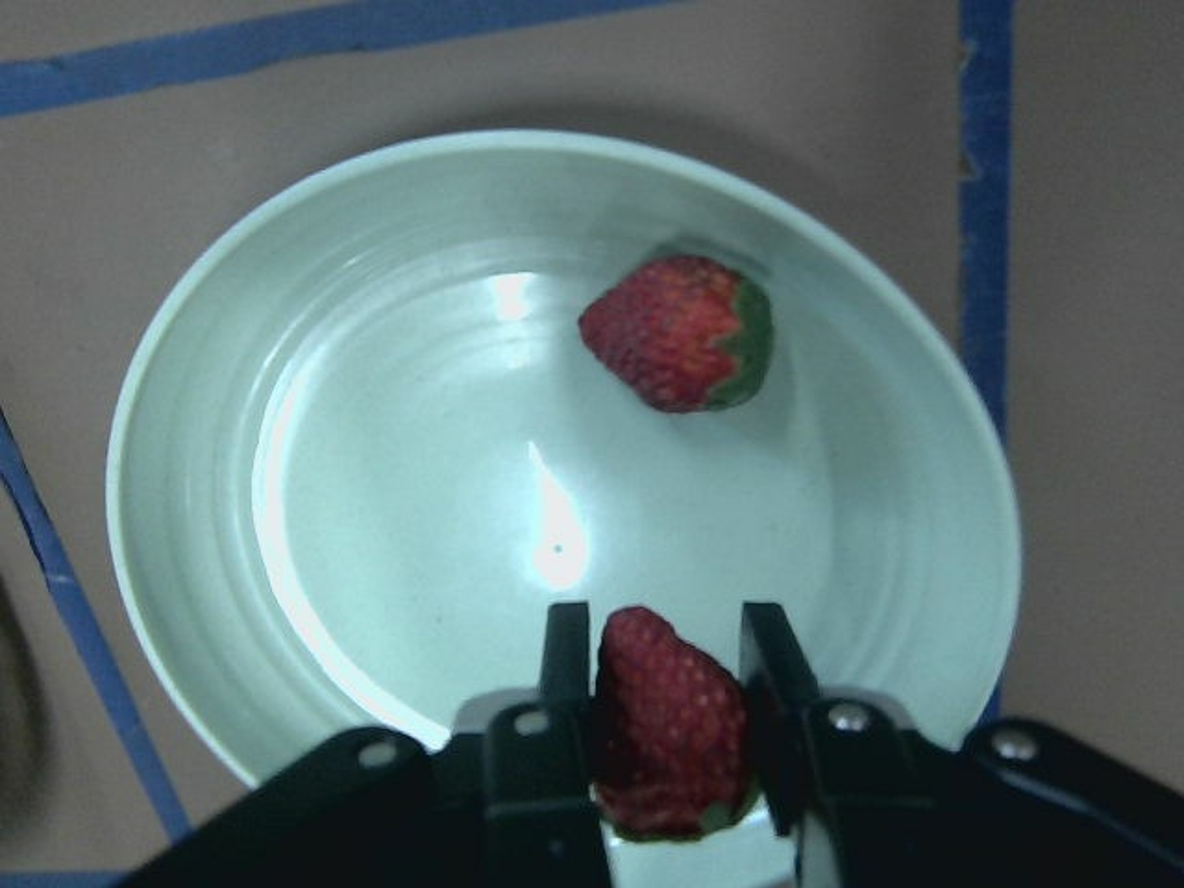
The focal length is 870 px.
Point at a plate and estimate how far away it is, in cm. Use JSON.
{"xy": [380, 457], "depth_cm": 20.3}
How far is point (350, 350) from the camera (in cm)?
19.1
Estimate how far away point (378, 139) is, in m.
0.181
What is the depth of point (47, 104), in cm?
18.4
